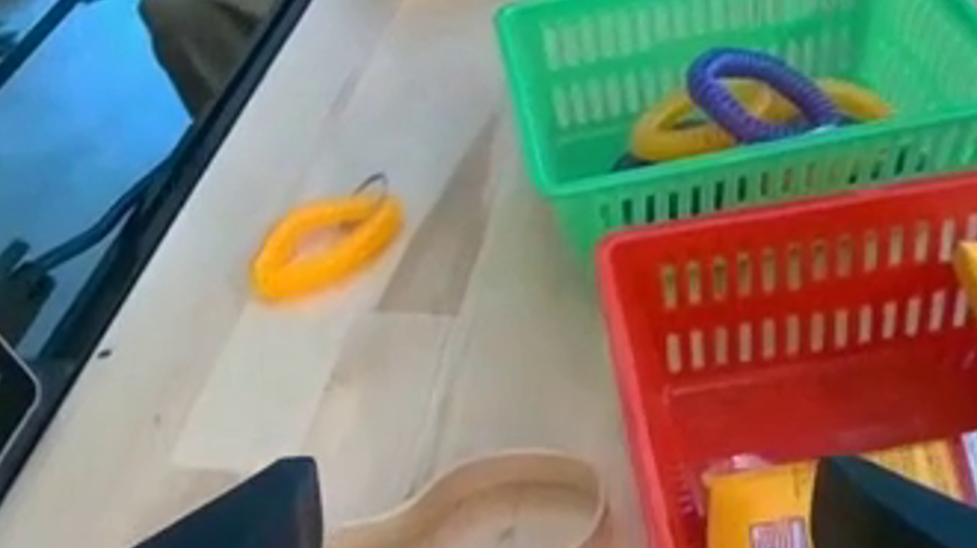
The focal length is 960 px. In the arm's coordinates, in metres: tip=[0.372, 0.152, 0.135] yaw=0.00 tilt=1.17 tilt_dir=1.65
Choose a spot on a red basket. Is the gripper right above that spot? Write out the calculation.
Red basket: pixel (794, 342)
Where the gripper would land: below the picture
Gap right in the picture ≈ 0.053 m
Gap up in the picture ≈ 0.134 m
Picture right, in the arm's axes = (cos(yaw), sin(yaw)) = (cos(0.00), sin(0.00)) = (1.000, 0.000)
Picture up, in the arm's axes = (-sin(yaw), cos(yaw)) = (0.000, 1.000)
Move = gap right · picture right + gap up · picture up = 0.053 · (1.000, 0.000) + 0.134 · (0.000, 1.000) = (0.053, 0.134) m
Goal = tip + move = (0.372, 0.152) + (0.053, 0.134) = (0.425, 0.286) m
Distance to move = √(0.053² + 0.134²) = 0.144 m
Lined up (within 0.02 m)? 0.144 ≥ 0.02, so no
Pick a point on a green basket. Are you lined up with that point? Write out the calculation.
Green basket: pixel (848, 1)
Where the gripper would land: below the picture
Gap right in the picture ≈ 0.105 m
Gap up in the picture ≈ 0.277 m
Picture right, in the arm's axes = (cos(yaw), sin(yaw)) = (cos(0.00), sin(0.00)) = (1.000, 0.000)
Picture up, in the arm's axes = (-sin(yaw), cos(yaw)) = (0.000, 1.000)
Move = gap right · picture right + gap up · picture up = 0.105 · (1.000, 0.000) + 0.277 · (0.000, 1.000) = (0.105, 0.277) m
Goal = tip + move = (0.372, 0.152) + (0.105, 0.277) = (0.477, 0.429) m
Distance to move = √(0.105² + 0.277²) = 0.296 m
Lined up (within 0.02 m)? 0.296 ≥ 0.02, so no
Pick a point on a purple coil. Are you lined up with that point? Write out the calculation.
Purple coil: pixel (729, 60)
Where the gripper would land: below the picture
Gap right in the picture ≈ 0.053 m
Gap up in the picture ≈ 0.230 m
Picture right, in the arm's axes = (cos(yaw), sin(yaw)) = (cos(0.00), sin(0.00)) = (1.000, 0.000)
Picture up, in the arm's axes = (-sin(yaw), cos(yaw)) = (0.000, 1.000)
Move = gap right · picture right + gap up · picture up = 0.053 · (1.000, 0.000) + 0.230 · (0.000, 1.000) = (0.053, 0.230) m
Goal = tip + move = (0.372, 0.152) + (0.053, 0.230) = (0.425, 0.382) m
Distance to move = √(0.053² + 0.230²) = 0.236 m
Lined up (within 0.02 m)? 0.236 ≥ 0.02, so no
